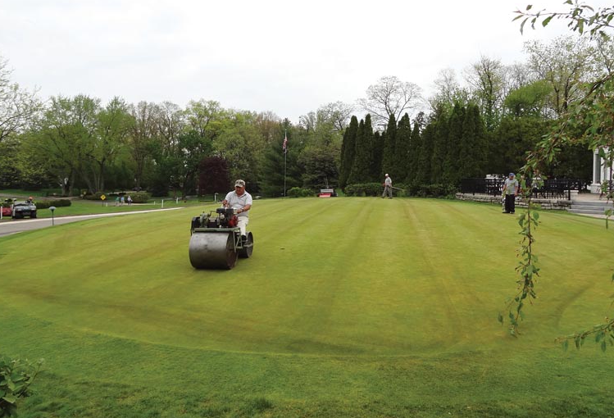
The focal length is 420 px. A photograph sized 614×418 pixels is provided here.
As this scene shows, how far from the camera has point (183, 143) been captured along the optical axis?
70.3 metres

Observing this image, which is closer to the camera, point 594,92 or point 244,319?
point 594,92

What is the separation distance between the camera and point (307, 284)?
852 centimetres

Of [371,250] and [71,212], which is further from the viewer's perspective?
[71,212]

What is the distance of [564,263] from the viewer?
984cm

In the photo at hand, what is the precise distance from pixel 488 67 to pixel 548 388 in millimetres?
63096

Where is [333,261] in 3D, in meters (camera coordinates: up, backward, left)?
(-1.25, -9.98, -0.62)

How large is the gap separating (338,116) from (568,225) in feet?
213

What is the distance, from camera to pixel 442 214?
17166 mm

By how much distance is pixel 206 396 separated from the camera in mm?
4606

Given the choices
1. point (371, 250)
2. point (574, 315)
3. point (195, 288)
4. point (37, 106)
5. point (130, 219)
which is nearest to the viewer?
point (574, 315)

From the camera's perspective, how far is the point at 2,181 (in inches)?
3018

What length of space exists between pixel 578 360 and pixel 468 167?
92.9 feet

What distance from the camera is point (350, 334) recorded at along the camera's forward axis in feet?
20.8

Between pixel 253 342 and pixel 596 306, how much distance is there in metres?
5.89

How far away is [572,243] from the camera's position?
11808 mm

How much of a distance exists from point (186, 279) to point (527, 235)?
7293 mm

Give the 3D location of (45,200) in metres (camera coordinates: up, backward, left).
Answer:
(1.02, -50.08, 31.02)

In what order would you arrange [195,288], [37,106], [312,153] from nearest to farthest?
[195,288] → [37,106] → [312,153]

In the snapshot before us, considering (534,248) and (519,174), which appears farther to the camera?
(534,248)

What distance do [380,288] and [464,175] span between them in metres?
26.4

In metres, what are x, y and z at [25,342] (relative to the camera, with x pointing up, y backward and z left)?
(-1.94, -6.13, 4.10)

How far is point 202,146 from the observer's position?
2821 inches
